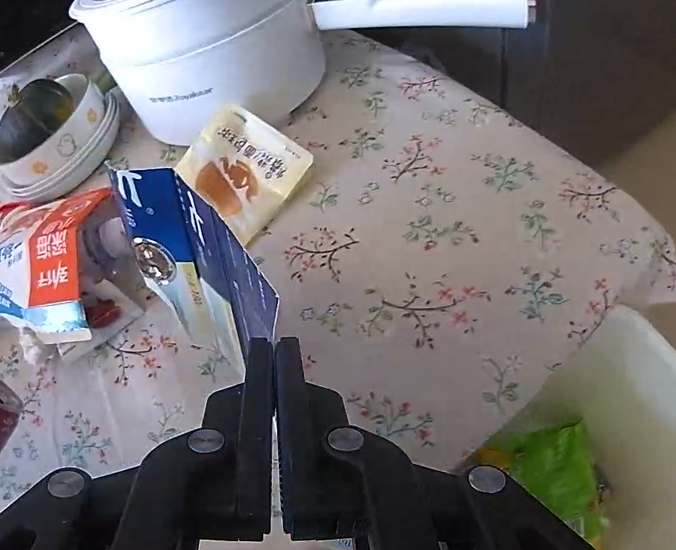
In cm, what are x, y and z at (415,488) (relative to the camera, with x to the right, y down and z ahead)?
(1.4, 3.6, 7.0)

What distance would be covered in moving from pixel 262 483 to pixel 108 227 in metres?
0.321

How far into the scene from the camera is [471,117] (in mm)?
381

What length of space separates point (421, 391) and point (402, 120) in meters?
0.249

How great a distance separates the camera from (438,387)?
26.2 cm

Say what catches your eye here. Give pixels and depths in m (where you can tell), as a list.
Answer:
- flattened blue carton (198, 259)
- white bin (660, 446)
- green wrapper (553, 465): 0.428 m

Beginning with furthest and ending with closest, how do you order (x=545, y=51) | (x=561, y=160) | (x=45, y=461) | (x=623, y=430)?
(x=545, y=51) → (x=623, y=430) → (x=561, y=160) → (x=45, y=461)

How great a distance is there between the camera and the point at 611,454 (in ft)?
1.230

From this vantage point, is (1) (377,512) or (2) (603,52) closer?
(1) (377,512)

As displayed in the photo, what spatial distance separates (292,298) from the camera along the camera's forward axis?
317 millimetres

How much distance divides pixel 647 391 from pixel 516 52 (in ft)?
1.284

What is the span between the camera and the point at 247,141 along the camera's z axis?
1.192 feet

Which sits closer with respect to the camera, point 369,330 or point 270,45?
point 369,330

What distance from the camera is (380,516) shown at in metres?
0.063

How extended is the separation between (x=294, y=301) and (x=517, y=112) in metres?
0.414

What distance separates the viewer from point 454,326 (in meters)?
0.282

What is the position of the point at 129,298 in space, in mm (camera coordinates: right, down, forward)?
(-160, 21, 323)

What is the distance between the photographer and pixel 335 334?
11.63 inches
